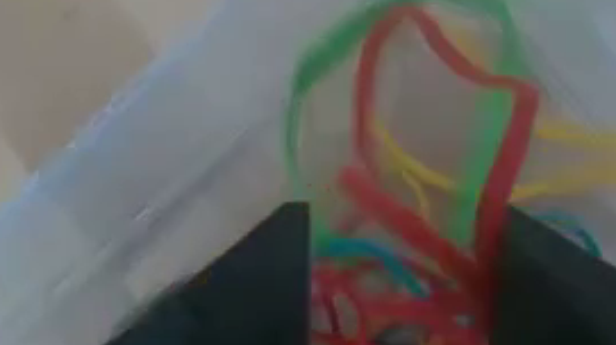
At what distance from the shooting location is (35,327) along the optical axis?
7.76 inches

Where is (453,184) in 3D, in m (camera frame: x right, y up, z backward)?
(0.032, -0.003, -0.165)

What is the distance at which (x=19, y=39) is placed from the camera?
7.45 inches

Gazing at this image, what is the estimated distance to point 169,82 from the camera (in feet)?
0.59

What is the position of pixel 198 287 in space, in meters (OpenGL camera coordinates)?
(-0.011, -0.011, -0.076)

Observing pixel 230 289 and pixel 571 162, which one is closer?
pixel 230 289

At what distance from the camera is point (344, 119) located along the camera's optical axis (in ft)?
0.56

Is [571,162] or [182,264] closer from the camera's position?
[571,162]

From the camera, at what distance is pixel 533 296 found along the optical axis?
3.44 inches

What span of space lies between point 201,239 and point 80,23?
61 millimetres

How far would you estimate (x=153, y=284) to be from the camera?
7.36 inches

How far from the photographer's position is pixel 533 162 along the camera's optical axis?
0.16m

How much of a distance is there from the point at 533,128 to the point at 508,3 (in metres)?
0.03

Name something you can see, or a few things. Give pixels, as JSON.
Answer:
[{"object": "red rubber band", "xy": [448, 223]}]

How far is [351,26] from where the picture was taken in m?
0.17

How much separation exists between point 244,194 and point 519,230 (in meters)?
0.10

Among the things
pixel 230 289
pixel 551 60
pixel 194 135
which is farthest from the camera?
pixel 194 135
